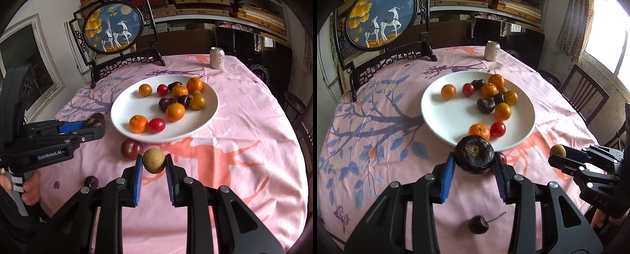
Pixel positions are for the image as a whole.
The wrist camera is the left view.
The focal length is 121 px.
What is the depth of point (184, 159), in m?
0.197
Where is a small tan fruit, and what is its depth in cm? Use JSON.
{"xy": [154, 160], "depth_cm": 10.9}
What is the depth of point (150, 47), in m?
0.522
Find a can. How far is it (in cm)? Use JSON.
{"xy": [217, 58], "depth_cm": 38.3}
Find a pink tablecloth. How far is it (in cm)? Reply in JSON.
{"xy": [244, 136], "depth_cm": 19.0}
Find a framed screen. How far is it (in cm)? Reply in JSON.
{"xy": [113, 29], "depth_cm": 41.4}
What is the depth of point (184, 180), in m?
0.076
